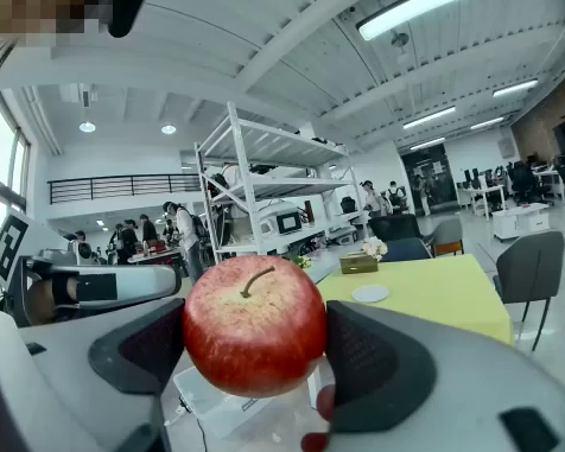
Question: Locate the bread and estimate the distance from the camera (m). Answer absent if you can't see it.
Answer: absent

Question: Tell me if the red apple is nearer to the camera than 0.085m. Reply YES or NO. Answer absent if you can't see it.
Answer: YES

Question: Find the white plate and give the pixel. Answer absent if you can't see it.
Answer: column 372, row 294

